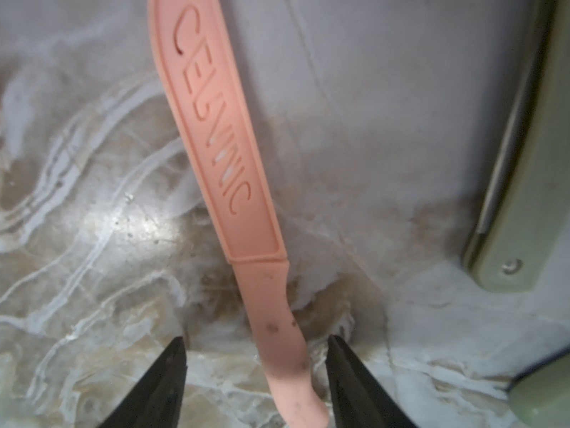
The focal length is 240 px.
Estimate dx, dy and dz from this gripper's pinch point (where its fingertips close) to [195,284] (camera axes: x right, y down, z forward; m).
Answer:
(-0.023, -0.027, -0.011)

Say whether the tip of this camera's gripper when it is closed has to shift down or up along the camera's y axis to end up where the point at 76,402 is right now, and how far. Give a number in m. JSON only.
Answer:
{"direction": "down", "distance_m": 0.029}

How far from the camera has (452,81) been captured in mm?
73

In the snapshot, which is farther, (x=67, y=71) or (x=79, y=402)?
(x=79, y=402)

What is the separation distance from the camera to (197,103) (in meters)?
0.061

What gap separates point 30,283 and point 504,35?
0.537 feet

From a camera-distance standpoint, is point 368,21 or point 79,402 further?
point 79,402

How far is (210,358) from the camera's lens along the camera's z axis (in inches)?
3.83

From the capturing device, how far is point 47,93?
59 millimetres

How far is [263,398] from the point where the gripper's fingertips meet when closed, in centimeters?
3.1

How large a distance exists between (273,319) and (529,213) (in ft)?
0.285

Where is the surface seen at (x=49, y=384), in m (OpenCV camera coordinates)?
(-0.102, 0.069, 0.093)

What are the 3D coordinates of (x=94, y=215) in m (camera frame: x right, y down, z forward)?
(-0.062, 0.001, 0.071)

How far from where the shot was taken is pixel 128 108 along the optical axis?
0.206 feet

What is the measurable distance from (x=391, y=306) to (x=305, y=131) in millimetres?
71

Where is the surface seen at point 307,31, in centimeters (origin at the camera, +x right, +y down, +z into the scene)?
(0.6, -4.4, 6.3)

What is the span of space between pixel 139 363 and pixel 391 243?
0.357ft

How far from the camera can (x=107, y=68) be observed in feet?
0.193

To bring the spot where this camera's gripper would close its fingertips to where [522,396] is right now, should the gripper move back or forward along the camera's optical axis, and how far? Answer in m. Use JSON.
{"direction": "forward", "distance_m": 0.026}

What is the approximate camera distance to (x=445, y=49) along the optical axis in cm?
7.0

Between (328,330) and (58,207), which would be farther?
(328,330)

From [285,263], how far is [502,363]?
0.110m

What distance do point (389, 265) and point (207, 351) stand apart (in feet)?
0.256

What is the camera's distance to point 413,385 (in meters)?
0.116

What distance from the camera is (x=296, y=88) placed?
0.067 meters
